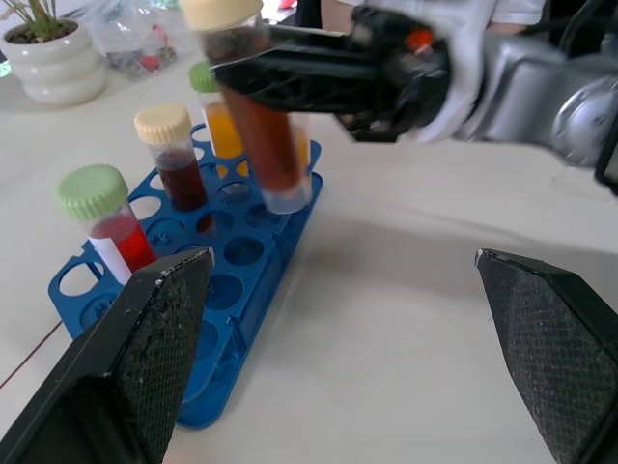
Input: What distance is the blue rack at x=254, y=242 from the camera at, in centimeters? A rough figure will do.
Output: Around 27 centimeters.
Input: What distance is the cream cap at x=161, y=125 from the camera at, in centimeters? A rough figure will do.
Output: Around 24 centimeters.
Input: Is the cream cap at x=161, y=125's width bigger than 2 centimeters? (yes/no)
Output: Yes
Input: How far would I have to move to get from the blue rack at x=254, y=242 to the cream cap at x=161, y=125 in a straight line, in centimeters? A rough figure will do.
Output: About 10 centimeters.
